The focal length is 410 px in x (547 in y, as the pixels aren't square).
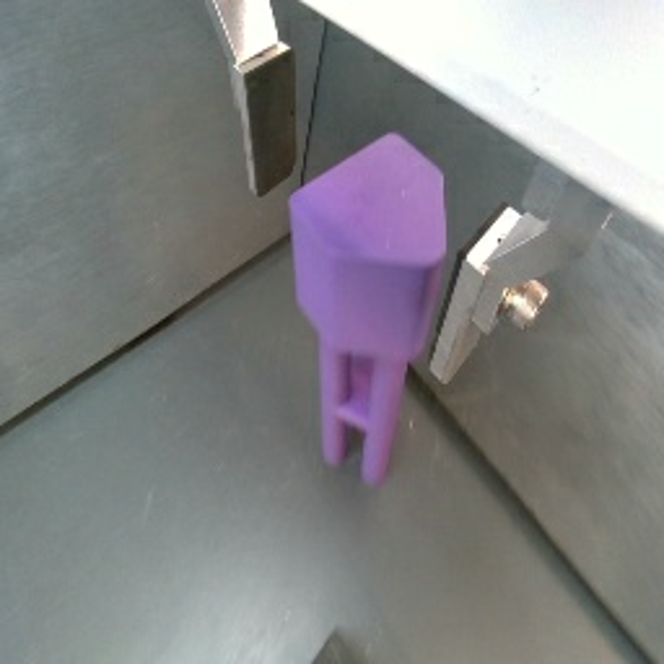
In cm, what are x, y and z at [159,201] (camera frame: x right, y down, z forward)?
(-12.1, -7.4, 29.7)

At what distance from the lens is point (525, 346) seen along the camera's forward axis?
238mm

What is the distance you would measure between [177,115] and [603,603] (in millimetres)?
357

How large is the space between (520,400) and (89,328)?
285 millimetres

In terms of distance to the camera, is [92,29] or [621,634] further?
[92,29]

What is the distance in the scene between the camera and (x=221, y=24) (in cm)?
12.0

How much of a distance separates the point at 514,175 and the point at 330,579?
8.32 inches

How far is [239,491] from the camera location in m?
0.251

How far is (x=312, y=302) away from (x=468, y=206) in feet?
0.505

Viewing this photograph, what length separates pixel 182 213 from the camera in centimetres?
30.5

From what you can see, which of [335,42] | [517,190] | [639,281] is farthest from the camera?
[335,42]

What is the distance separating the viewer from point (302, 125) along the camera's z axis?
0.340 meters

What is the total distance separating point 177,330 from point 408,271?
0.739ft

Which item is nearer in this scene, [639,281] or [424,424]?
[639,281]

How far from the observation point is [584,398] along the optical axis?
0.220 m

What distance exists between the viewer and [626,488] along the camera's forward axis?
0.208 meters

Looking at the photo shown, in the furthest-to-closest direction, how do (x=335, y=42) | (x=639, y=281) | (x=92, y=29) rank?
(x=335, y=42) > (x=92, y=29) > (x=639, y=281)

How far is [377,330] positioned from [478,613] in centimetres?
14.7

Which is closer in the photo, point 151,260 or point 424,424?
point 424,424

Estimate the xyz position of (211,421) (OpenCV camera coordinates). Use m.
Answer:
(-0.076, 0.044, 0.273)

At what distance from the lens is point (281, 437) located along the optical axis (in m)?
0.268

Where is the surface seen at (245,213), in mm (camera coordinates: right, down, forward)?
(-63, -73, 326)

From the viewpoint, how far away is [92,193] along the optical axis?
0.909 feet
